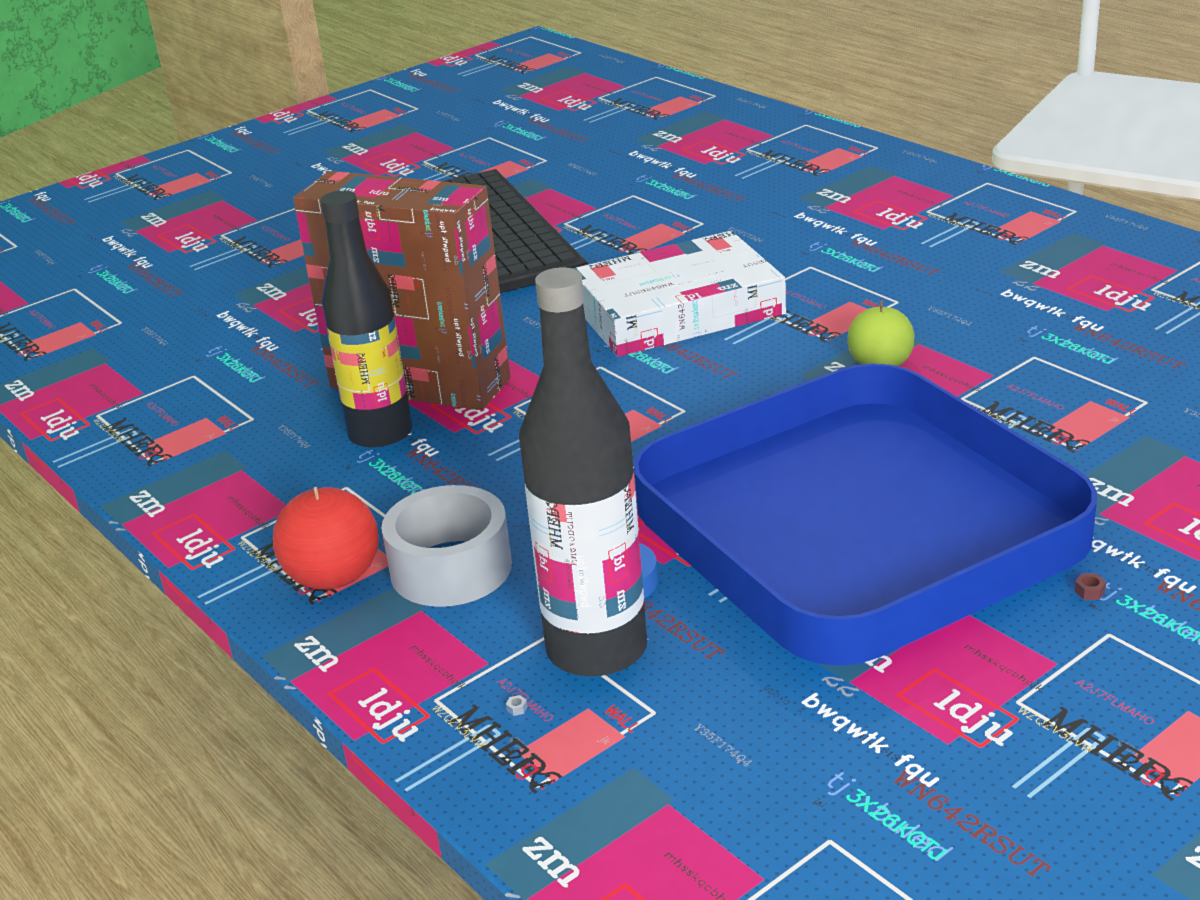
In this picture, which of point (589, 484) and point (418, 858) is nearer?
point (589, 484)

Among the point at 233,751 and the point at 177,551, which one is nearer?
the point at 177,551

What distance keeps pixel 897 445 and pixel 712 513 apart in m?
0.18

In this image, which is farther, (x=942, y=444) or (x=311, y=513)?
(x=942, y=444)

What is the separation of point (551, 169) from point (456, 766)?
1.05m

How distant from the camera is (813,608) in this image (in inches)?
47.18

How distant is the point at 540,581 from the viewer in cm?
113.7

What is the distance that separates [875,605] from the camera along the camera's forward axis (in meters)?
1.20

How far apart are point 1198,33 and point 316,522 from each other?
3.73 metres

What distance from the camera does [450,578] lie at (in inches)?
48.34

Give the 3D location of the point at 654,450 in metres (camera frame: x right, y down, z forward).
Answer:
(0.046, 0.000, 1.342)

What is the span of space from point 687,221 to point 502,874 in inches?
38.39

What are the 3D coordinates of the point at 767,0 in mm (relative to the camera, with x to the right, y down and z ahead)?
(504, -1351, 4816)

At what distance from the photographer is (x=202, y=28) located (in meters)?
3.27

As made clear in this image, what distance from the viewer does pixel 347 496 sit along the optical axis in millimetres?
1255

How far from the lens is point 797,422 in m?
1.42

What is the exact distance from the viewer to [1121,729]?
1.07 metres

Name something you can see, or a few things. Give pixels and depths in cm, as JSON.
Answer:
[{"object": "nut", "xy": [1090, 586], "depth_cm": 119.8}]
